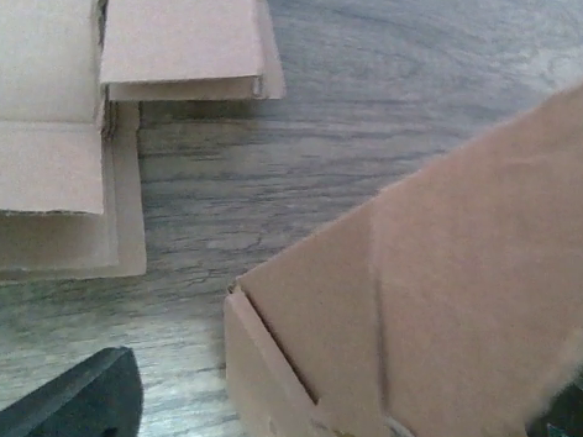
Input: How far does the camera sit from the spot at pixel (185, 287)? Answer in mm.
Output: 193mm
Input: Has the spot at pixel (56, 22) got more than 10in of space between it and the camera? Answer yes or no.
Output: no
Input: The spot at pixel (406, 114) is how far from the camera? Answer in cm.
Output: 25.0cm
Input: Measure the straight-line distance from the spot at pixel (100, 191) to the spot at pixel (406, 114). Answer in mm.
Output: 166mm
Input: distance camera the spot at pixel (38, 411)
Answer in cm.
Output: 7.3cm
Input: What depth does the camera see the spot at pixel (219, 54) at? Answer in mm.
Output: 178mm
